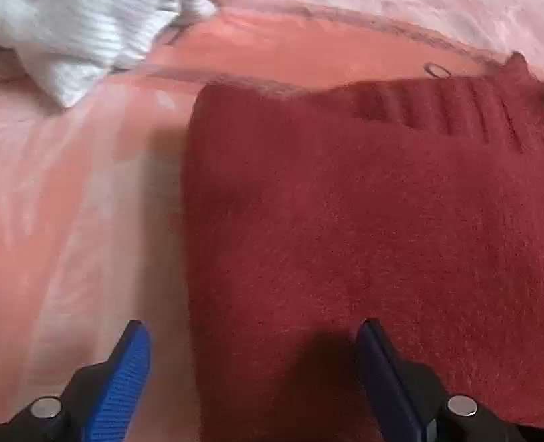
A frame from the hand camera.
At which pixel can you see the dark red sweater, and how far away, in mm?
<453, 246>, 151 millimeters
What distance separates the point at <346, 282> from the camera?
About 141 millimeters
